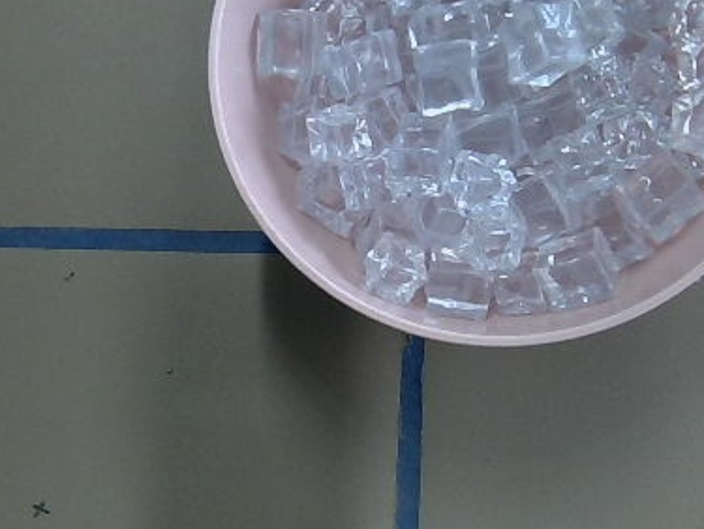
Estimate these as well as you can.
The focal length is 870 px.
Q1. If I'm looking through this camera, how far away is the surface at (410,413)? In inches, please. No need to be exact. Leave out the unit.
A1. 15

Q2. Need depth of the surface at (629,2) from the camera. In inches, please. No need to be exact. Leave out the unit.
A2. 13

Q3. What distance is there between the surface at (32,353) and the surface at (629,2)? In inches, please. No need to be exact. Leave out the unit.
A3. 12

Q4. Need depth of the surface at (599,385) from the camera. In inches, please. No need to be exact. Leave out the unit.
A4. 15

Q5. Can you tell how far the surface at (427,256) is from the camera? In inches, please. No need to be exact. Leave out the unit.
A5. 13

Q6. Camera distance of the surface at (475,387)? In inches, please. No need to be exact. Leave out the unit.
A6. 15

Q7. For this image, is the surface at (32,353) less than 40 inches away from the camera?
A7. yep

